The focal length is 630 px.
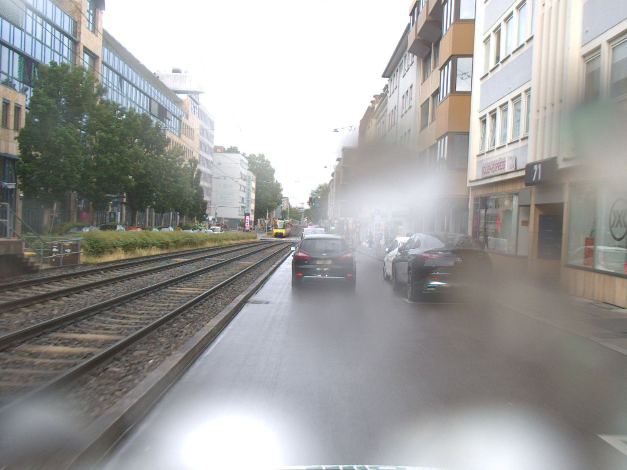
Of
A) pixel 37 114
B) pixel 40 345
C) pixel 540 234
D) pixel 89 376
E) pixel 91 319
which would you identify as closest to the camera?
pixel 89 376

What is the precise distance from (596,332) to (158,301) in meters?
8.89

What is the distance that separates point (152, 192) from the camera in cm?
6016

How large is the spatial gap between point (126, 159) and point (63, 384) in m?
44.1

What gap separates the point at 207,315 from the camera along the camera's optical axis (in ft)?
36.0

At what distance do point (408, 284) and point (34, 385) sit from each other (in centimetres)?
1017

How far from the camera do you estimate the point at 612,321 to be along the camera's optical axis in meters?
11.2

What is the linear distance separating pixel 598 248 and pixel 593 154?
2.09m

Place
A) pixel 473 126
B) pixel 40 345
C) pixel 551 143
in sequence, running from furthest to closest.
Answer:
pixel 473 126, pixel 551 143, pixel 40 345

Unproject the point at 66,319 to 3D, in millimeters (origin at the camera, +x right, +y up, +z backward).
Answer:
(-3931, -1277, -10121)

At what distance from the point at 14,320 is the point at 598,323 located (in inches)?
387

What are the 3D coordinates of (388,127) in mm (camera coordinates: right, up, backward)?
(6547, 8904, -54770)

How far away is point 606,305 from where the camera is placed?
13.4m

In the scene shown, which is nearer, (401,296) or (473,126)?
(401,296)

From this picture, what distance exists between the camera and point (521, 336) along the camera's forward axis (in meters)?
9.94

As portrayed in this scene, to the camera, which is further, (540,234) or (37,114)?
(37,114)

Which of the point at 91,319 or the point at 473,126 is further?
the point at 473,126

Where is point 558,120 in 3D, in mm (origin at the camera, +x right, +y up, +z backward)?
(6585, 2933, -16900)

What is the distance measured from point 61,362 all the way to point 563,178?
534 inches

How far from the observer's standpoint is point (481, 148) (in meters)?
25.6

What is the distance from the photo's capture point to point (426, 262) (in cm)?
1434

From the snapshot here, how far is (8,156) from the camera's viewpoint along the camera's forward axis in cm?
4153

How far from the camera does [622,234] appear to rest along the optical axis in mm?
14327
